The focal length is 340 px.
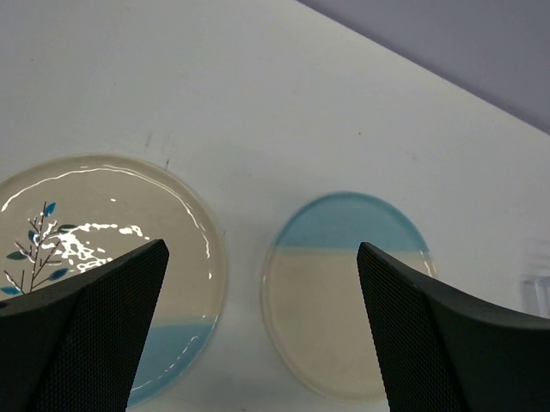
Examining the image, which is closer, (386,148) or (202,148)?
(202,148)

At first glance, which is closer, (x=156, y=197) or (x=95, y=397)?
(x=95, y=397)

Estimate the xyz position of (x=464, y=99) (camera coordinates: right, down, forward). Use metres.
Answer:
(0.273, -0.155, 0.476)

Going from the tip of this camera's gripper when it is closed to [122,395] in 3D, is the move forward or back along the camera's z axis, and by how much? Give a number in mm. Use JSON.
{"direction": "back", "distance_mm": 41}

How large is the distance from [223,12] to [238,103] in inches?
4.49

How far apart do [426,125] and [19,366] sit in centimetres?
47.2

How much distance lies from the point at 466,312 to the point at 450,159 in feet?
1.39

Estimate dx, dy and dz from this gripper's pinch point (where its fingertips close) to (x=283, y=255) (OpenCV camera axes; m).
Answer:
(0.015, 0.029, 0.182)

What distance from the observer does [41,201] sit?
0.27 meters

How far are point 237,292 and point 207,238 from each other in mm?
57

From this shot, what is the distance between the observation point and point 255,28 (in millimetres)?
385

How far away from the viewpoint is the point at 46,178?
0.28m

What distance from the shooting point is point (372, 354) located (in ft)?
1.11

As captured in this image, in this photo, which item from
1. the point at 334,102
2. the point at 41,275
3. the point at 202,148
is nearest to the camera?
the point at 41,275

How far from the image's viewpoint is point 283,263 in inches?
12.98

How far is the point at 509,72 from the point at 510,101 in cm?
6.2

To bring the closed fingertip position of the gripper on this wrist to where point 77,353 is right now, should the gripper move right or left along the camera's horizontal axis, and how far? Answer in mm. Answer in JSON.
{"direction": "left", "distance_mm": 43}

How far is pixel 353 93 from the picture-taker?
0.41 meters

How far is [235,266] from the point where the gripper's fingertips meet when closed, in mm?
171

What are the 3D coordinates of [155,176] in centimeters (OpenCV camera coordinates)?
(-10.8, -2.9, 30.7)

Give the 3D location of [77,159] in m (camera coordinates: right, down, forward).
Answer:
(-0.169, -0.042, 0.287)

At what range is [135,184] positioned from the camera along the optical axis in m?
0.30

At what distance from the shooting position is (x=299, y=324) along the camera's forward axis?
32.1 centimetres

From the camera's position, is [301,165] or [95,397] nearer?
[95,397]

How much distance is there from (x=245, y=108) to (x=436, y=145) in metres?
0.26

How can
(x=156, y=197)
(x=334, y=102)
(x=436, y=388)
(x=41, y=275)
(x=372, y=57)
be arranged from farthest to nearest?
(x=372, y=57) > (x=334, y=102) > (x=156, y=197) > (x=41, y=275) > (x=436, y=388)

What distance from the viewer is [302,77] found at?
39.0cm
